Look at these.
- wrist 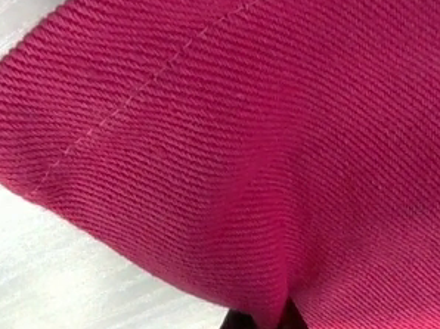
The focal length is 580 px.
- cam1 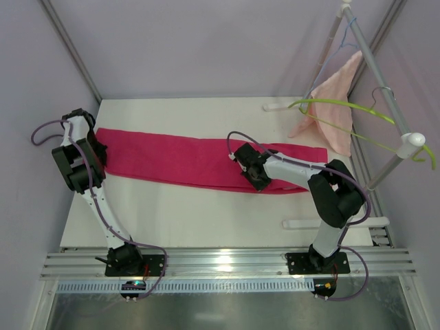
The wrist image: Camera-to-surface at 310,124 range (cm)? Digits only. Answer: 11.3
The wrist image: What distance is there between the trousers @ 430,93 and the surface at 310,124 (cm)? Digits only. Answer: 2.3
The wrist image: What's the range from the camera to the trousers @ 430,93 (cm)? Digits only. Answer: 10.4
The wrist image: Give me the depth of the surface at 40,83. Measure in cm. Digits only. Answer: 10.9
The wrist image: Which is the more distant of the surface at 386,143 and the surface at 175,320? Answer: surface at 175,320
